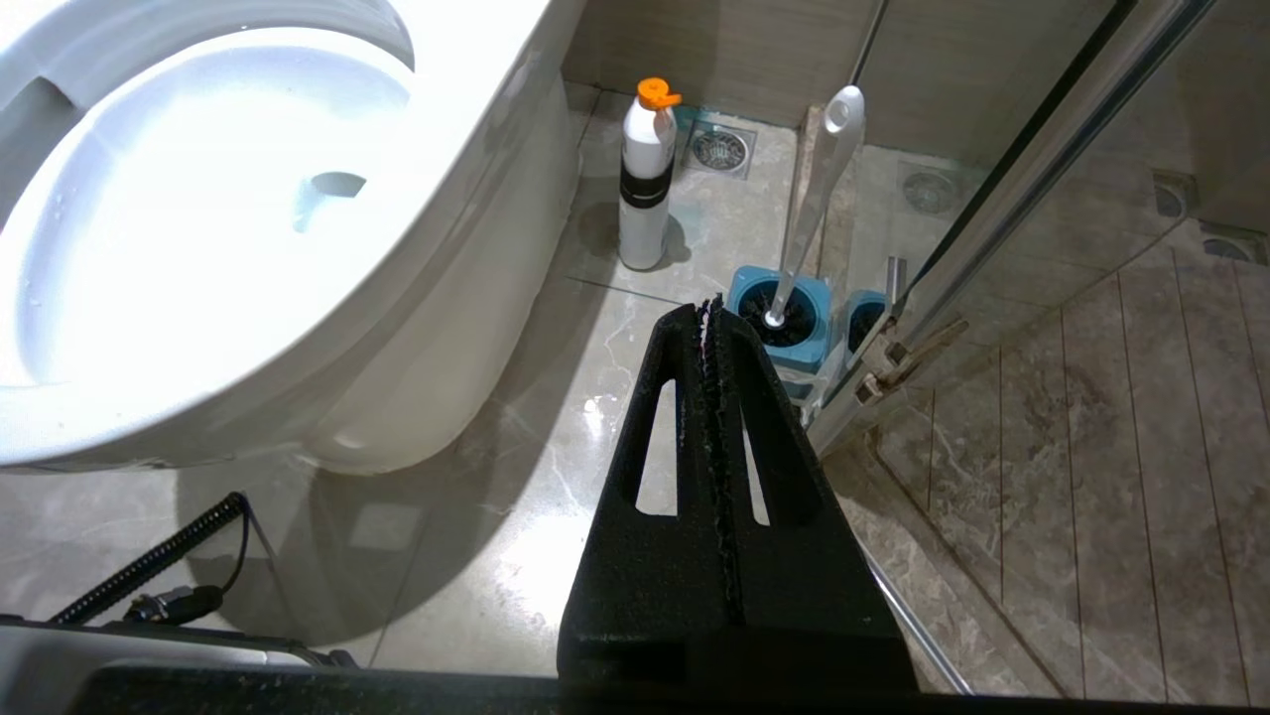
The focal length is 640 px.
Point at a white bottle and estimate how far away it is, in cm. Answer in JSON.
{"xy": [650, 127], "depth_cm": 65.7}
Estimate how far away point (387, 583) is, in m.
0.672
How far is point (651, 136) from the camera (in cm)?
66.2
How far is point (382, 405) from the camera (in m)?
0.608
